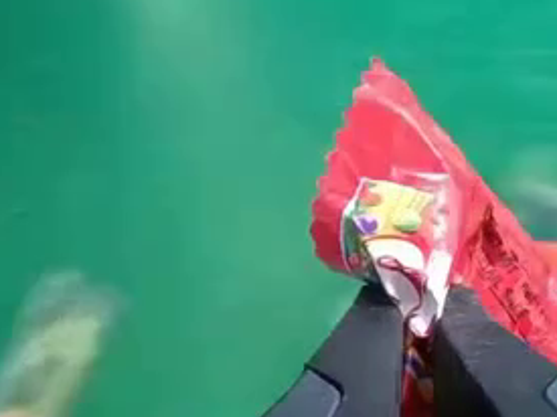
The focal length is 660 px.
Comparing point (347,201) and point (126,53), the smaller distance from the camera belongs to point (347,201).
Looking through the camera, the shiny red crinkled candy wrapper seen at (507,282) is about 11.6 cm away.
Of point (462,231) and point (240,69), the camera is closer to point (462,231).
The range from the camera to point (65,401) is 28.5 cm.
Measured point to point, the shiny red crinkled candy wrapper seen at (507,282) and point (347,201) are 3.3 cm apart.
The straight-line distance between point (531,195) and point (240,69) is 14.0 cm.
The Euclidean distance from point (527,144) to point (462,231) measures 18.0 cm.
